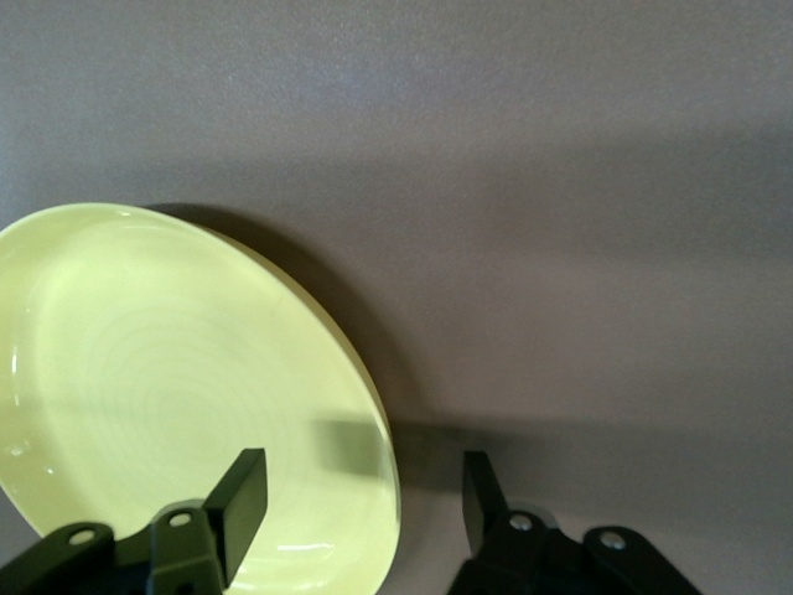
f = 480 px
**Robot self-check: advance 0.7 centimeters in gripper direction; still short of the yellow plate at x=164, y=352? True or false?**
True

**How far apart sideways are the gripper tips and the yellow plate at x=164, y=352, and in what direction (centimetres)? Digits only. Count left as positive.**
8

**how far up or down should you move the gripper, in its own frame, to line up on the yellow plate at x=164, y=352 (centimetres)? Digits only. Count down as positive.**
-4

